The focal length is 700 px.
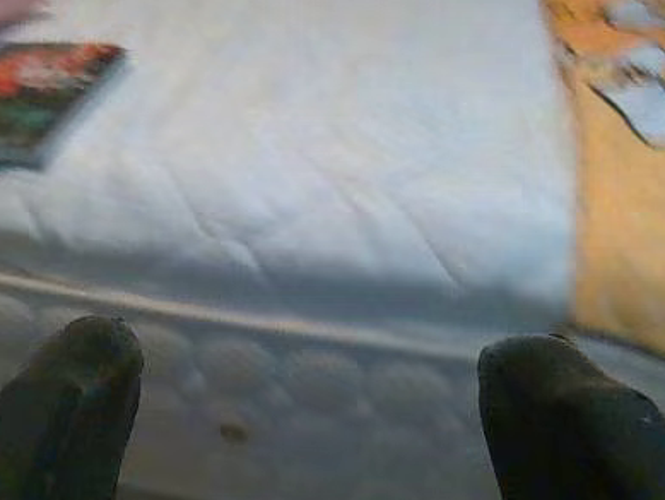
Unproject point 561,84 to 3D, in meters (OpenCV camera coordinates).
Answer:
(0.210, -0.151, 0.679)

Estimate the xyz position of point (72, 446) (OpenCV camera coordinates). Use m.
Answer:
(-0.026, 0.020, 0.066)

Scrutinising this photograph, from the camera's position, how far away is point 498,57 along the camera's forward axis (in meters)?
0.729

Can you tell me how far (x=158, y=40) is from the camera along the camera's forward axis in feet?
2.381

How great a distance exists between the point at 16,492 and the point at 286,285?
0.440 meters

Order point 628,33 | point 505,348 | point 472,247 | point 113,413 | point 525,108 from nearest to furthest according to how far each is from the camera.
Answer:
1. point 113,413
2. point 505,348
3. point 472,247
4. point 525,108
5. point 628,33

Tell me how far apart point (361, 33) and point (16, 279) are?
1.495 ft

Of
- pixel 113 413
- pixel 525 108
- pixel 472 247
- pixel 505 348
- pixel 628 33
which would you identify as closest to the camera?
pixel 113 413

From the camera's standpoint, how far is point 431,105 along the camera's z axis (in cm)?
62.7

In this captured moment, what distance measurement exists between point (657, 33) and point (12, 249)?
68.8 cm

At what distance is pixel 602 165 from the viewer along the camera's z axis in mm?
536

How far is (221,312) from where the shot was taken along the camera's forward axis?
0.503 m

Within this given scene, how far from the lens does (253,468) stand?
0.563 m

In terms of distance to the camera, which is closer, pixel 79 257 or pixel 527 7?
pixel 79 257

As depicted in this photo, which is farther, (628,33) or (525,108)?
(628,33)

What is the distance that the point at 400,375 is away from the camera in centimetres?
50.2

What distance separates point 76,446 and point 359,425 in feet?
1.559

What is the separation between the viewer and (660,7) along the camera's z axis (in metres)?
0.889

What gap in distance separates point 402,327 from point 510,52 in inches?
14.95

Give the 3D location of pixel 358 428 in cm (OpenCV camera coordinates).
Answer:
(1.9, 13.7, 52.8)

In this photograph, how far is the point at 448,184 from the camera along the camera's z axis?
20.67 inches

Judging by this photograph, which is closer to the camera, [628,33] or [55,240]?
[55,240]

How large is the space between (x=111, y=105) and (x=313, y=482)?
0.363m
